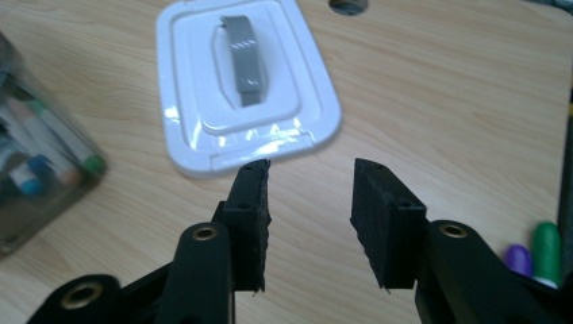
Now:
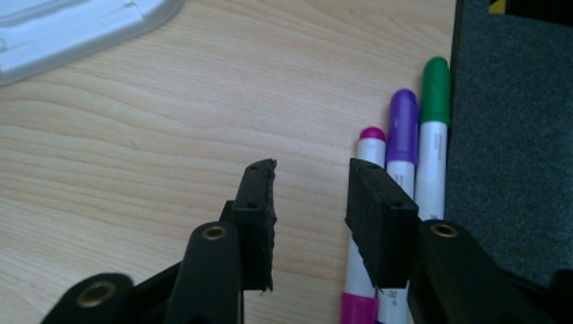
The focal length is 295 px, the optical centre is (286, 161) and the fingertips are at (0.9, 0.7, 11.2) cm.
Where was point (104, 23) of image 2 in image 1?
[285, 144]
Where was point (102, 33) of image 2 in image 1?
[282, 152]
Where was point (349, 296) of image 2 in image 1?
out of view
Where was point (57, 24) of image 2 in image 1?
[251, 140]
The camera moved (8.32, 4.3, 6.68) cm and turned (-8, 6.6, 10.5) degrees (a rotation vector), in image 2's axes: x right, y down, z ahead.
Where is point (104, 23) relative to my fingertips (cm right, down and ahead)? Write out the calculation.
Same point in image 1: (285, 144)
Lens distortion: small
Corrected for the turn = (285, 144) rotated by (8, -6.6, -10.5) degrees = (244, 106)
Parallax in x = 244 − 104 = 140 px
Pixels from centre = 244 − 286 = -42 px
Depth = (focal length × move right − pixels from centre × move ahead) ÷ parallax = (295 × 8.32 − (-42) × 6.68) ÷ 140 = (2454.4 − (-280.56)) ÷ 140 = 2734.96 ÷ 140 = 19.5 cm
Right of the camera ≈ -12.1 cm
Down from the camera ≈ -9.3 cm
From the fingertips = (right, down, depth) − fingertips = (-12.1, -9.3, 19.5) − (0.9, 0.7, 11.2) = (-13.0, -10.0, 8.3) cm
Would the fingertips close on that exact spot? no
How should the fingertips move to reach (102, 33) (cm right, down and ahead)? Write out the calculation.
Same point in image 1: (282, 152)
Lens distortion: small
Corrected for the turn = (282, 152) rotated by (8, -6.6, -10.5) degrees = (242, 114)
Parallax in x = 242 − 102 = 140 px
Pixels from centre = 242 − 286 = -44 px
Depth = (focal length × move right − pixels from centre × move ahead) ÷ parallax = (295 × 8.32 − (-44) × 6.68) ÷ 140 = (2454.4 − (-293.92)) ÷ 140 = 2748.32 ÷ 140 = 19.6 cm
Right of the camera ≈ -12.4 cm
Down from the camera ≈ -8.7 cm
From the fingertips = (right, down, depth) − fingertips = (-12.4, -8.7, 19.6) − (0.9, 0.7, 11.2) = (-13.3, -9.4, 8.4) cm
Would the fingertips close on that exact spot? no
